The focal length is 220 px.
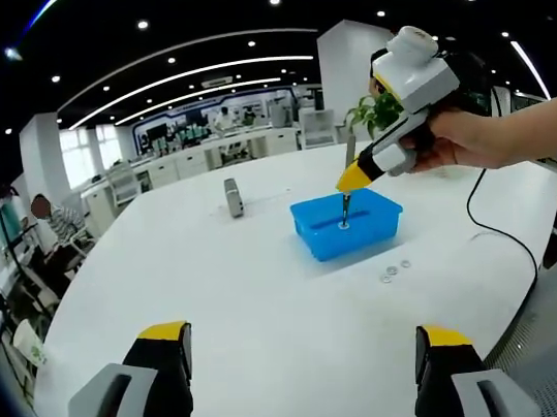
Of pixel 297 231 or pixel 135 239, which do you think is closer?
pixel 297 231

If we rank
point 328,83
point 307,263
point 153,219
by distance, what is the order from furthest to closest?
point 328,83, point 153,219, point 307,263

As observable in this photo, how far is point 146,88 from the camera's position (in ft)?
12.179

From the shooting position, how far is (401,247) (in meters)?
0.310

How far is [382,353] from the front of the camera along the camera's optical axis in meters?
0.164

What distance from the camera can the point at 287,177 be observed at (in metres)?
0.742

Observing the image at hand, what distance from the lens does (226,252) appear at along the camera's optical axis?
389 mm

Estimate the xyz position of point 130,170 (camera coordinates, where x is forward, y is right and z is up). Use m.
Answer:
(2.288, -1.899, 0.499)

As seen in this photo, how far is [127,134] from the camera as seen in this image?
4.980 meters

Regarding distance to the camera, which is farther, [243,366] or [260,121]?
[260,121]

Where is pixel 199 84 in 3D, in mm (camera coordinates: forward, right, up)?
(4681, -2097, 3180)

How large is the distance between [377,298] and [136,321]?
13.80 inches

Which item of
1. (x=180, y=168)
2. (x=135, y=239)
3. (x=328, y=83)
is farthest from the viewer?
(x=328, y=83)

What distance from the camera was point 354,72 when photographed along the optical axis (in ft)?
8.426

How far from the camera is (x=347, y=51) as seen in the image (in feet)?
8.173

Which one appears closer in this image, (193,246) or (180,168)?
(193,246)

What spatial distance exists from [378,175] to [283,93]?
5.532 metres

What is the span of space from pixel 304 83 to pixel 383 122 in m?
5.113

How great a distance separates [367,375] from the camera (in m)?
0.148

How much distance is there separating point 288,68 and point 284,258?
5.579 m

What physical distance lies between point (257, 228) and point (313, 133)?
2614 millimetres

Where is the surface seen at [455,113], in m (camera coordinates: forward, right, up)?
(0.135, 0.156, 0.092)

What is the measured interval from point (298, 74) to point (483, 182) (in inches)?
211.28
